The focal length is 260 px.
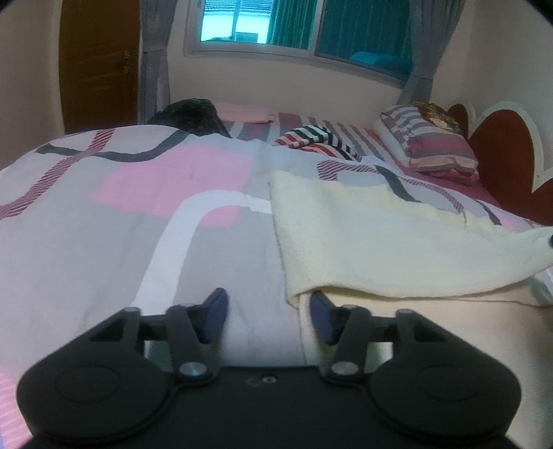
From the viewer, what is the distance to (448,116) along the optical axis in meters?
1.185

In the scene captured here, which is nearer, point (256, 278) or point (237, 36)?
point (256, 278)

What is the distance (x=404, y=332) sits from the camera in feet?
0.255

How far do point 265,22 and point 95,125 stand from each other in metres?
1.532

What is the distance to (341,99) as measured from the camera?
1594 millimetres

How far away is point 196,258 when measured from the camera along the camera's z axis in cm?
17.3

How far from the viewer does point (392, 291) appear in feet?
0.527

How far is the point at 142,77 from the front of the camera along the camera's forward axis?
1332 millimetres

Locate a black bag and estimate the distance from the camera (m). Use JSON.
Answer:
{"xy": [189, 113], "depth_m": 0.676}

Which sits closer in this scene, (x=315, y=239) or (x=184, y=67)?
(x=315, y=239)

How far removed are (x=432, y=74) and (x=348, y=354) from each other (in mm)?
2146

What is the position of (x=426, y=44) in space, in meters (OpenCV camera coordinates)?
(1.126, -1.360, 1.200)

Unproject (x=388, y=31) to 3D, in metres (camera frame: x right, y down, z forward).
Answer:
(0.872, -1.487, 1.292)

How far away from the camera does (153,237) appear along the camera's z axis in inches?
7.12

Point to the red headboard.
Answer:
(500, 145)

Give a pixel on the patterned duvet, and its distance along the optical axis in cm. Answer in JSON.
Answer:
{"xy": [138, 207], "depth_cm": 20.4}

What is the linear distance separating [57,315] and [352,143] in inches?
57.07

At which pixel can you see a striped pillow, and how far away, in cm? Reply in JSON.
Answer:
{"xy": [428, 142], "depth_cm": 111.2}

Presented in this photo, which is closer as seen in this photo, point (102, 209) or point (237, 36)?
point (102, 209)

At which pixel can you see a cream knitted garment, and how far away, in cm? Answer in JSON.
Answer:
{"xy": [380, 234], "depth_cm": 22.3}

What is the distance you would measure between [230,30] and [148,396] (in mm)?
2020

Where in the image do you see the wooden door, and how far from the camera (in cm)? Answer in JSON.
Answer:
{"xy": [96, 68], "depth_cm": 131.9}

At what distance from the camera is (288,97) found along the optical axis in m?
1.602
